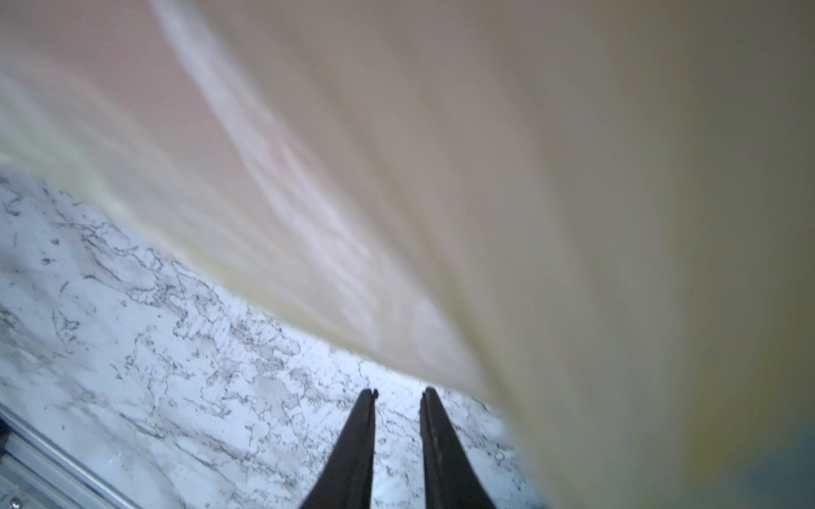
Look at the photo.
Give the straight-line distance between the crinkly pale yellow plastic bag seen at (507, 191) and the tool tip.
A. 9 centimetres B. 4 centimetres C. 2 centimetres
A. 9 centimetres
